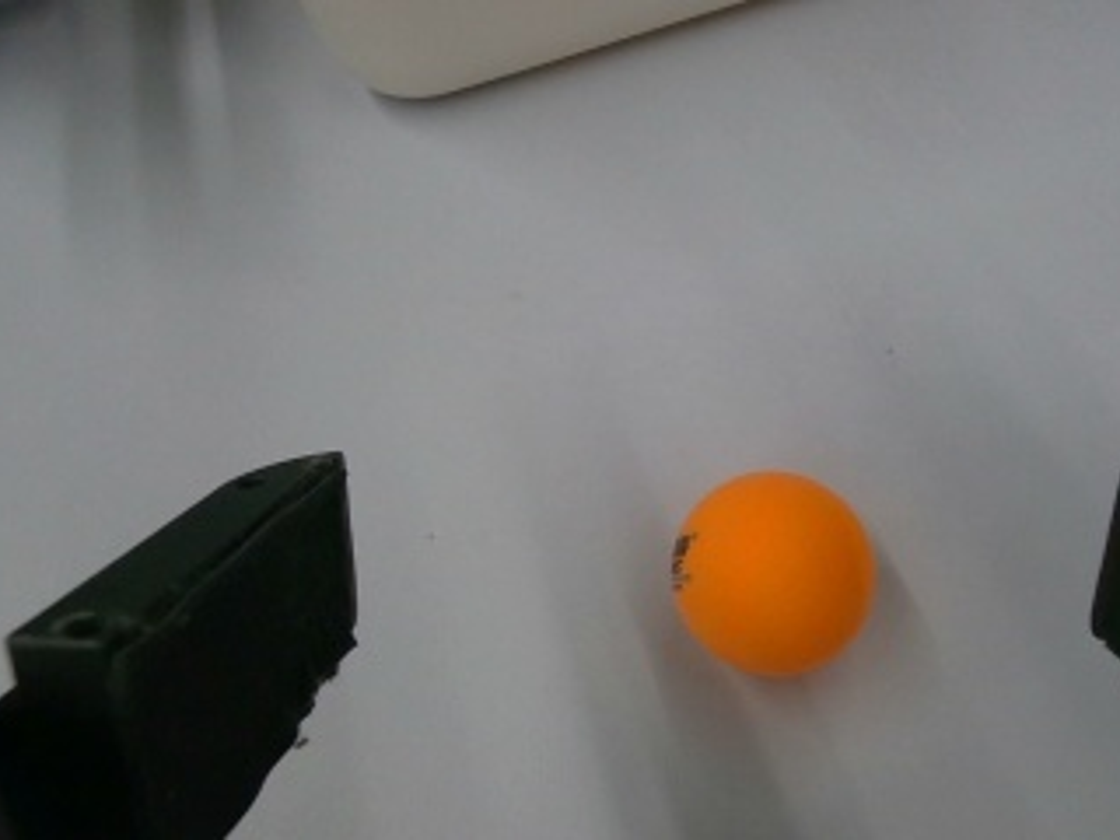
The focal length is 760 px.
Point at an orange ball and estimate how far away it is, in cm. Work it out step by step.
Position in the image: (775, 554)
Edge pixels: (673, 574), (873, 574)
Size in the image = 873 − 673 = 200 px
Physical size ≈ 3.7 cm
Distance from the camera = focal length × physical size / size in the image = 760 × 3.7 / 200 = 14.1 cm
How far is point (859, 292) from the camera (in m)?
0.206
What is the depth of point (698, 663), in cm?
16.4
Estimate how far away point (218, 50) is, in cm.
27.9
